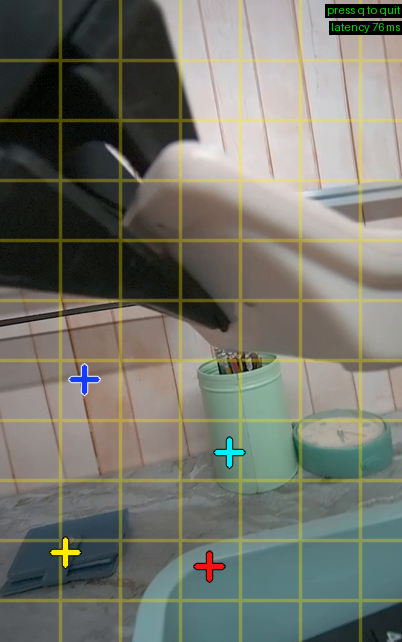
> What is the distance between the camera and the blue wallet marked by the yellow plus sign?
~42.0 cm.
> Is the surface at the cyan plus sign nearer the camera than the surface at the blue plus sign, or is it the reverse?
The surface at the cyan plus sign.
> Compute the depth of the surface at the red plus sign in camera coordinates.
~18.9 cm.
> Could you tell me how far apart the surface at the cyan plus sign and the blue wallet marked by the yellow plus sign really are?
~19.2 cm.
